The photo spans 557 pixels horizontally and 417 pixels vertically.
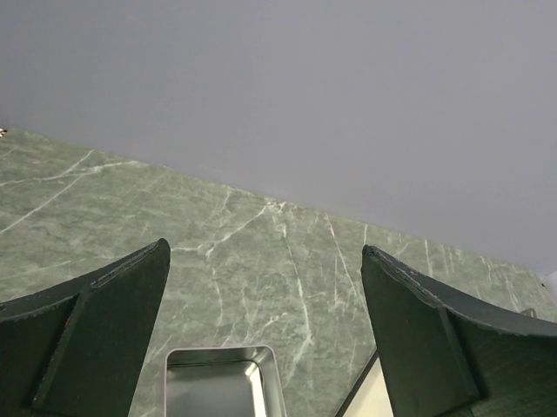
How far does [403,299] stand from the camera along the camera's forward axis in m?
0.099

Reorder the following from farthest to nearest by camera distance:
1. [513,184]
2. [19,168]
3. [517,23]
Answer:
[513,184]
[19,168]
[517,23]

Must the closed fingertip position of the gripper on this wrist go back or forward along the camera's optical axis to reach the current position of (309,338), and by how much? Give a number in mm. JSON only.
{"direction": "forward", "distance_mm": 307}

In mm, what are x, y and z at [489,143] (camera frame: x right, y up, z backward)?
(355, 112, -563)

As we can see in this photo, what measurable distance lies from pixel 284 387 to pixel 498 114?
1.666 ft

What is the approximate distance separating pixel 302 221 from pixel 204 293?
0.239 m

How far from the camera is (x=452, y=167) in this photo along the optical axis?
598 mm

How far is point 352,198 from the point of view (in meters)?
0.641

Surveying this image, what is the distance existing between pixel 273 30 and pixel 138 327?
41.5 cm

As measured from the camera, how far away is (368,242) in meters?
0.646

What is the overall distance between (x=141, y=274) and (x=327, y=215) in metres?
0.552

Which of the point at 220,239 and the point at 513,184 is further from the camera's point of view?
the point at 513,184

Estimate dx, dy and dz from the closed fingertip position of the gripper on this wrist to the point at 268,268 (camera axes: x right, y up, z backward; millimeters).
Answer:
(-7, -68, -362)

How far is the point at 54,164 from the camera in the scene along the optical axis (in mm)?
490

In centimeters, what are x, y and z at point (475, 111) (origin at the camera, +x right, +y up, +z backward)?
(30.6, 15.3, -52.0)

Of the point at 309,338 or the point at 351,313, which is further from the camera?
the point at 351,313

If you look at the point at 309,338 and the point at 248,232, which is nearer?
the point at 309,338

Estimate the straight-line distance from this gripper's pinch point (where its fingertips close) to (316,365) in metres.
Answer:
0.339

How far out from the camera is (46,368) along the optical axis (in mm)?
72

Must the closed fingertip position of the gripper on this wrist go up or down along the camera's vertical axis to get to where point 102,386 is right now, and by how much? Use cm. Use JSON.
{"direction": "down", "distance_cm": 3.2}

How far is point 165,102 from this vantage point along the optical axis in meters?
0.496

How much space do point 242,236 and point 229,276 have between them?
0.262 ft

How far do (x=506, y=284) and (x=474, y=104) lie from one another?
1.429 feet

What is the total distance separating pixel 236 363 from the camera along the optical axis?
390 mm

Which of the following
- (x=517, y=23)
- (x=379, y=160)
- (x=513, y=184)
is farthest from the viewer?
(x=513, y=184)

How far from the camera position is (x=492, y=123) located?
0.536 m

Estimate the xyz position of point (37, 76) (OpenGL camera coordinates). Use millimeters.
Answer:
(-328, 184, -461)
